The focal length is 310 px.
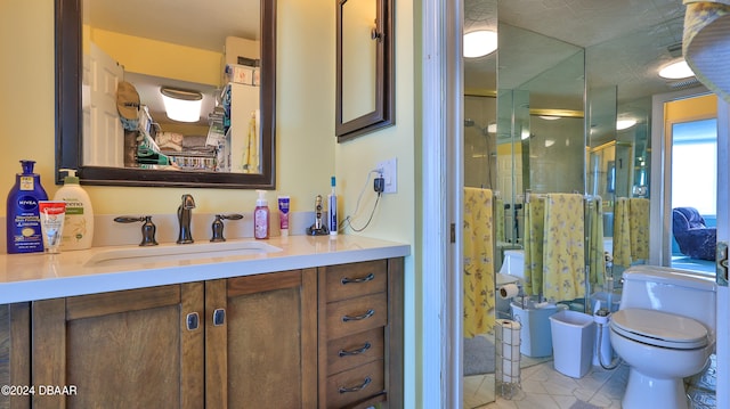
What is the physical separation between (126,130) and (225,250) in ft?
1.99

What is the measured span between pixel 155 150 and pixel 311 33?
91cm

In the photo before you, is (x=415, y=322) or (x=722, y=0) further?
(x=415, y=322)

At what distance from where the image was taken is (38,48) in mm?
1055

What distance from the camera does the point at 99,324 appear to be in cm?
72

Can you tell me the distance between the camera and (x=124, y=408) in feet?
2.44

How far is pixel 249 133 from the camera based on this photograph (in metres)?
1.41

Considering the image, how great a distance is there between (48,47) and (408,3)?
4.19ft

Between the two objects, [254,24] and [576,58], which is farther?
[576,58]

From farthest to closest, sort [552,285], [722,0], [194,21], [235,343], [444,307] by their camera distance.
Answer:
[552,285] > [194,21] > [444,307] > [235,343] > [722,0]

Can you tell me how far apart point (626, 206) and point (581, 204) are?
0.37 m

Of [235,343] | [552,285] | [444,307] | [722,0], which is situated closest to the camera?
[722,0]

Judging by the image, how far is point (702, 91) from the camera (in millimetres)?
1568

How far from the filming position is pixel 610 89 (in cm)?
240

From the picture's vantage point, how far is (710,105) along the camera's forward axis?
1287 millimetres

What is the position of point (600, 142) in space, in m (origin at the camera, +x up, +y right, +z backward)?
(0.50, 1.89, -2.46)

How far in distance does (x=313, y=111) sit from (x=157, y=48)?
26.5 inches

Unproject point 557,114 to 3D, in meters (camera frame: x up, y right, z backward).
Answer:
(0.74, 1.58, -2.52)

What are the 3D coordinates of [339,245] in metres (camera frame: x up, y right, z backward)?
(-0.15, -0.10, -1.15)

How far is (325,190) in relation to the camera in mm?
1575

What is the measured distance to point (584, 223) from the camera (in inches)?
94.2

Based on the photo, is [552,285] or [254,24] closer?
[254,24]

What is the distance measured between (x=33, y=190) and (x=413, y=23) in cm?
141
